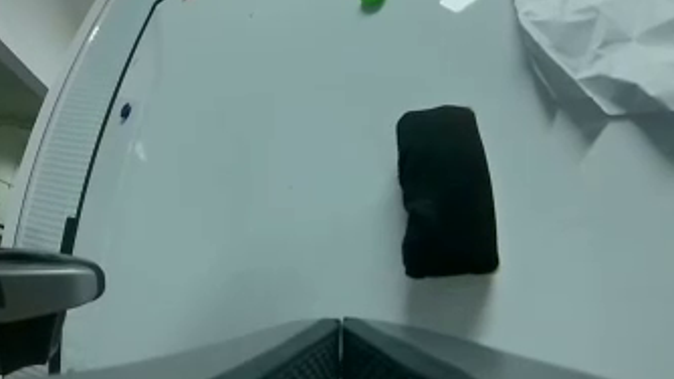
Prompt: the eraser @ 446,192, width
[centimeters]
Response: 5.4 cm.

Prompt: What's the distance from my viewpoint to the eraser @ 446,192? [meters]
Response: 0.174 m.

